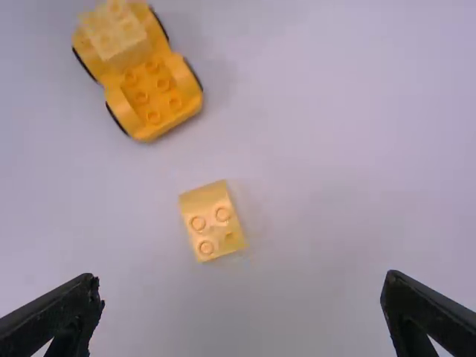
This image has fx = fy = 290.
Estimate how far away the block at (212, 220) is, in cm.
16.7
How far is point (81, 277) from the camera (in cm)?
8.7
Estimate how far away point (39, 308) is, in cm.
6.9
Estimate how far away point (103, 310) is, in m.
0.186
